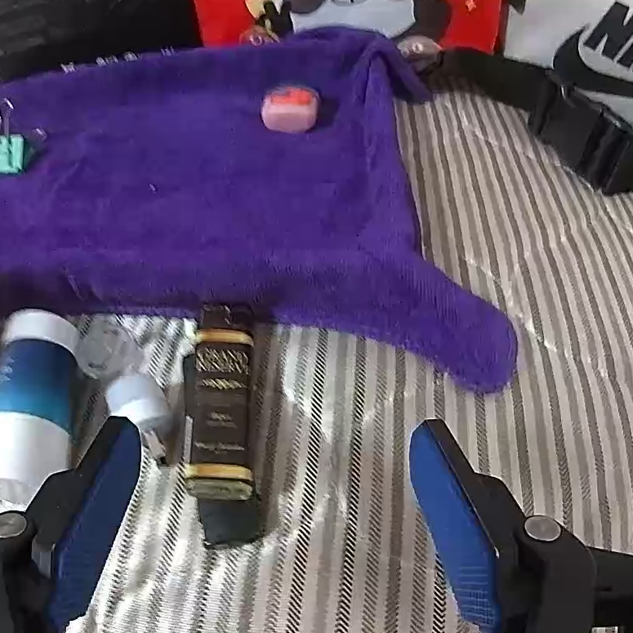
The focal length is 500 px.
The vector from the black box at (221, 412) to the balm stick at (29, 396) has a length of 7.4 centimetres.
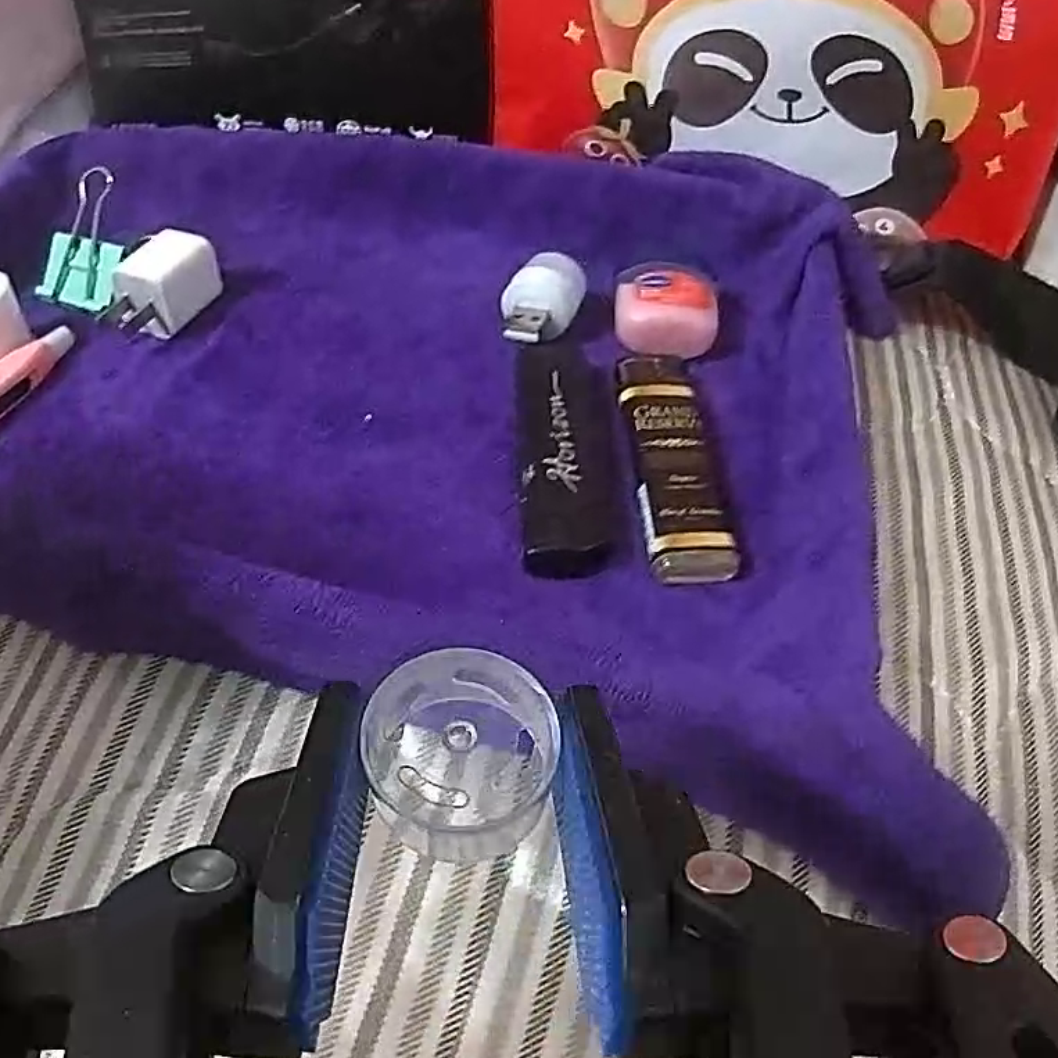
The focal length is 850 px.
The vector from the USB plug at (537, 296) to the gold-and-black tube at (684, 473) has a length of 7.9 centimetres.
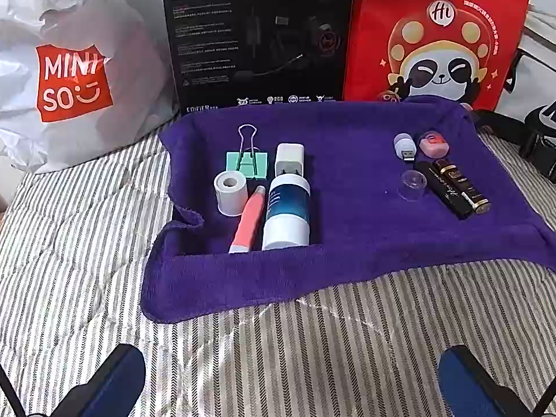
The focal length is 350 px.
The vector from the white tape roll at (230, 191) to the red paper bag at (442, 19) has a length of 31.9 centimetres.
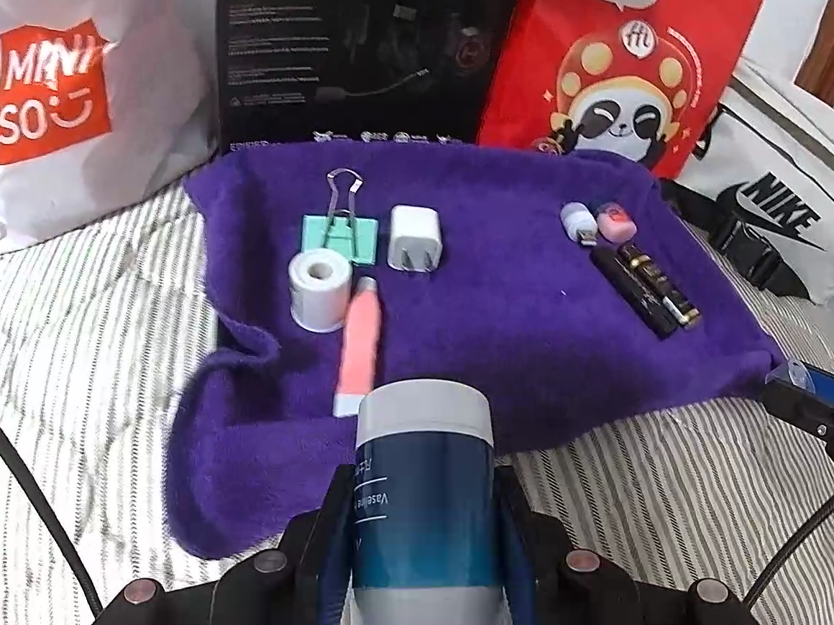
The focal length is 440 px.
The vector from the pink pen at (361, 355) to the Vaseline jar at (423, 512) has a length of 11.5 centimetres.
